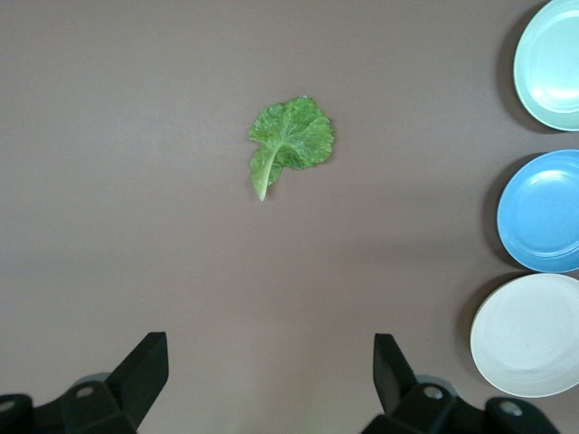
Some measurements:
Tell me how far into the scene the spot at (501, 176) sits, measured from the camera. 56.5 cm
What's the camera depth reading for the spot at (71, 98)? 56.1 cm
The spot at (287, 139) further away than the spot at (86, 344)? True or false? false
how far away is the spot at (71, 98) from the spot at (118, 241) 24.5 cm
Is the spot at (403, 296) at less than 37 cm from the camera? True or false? false
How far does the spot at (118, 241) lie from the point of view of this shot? 60.1 cm
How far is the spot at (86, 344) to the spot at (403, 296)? 57.7 cm
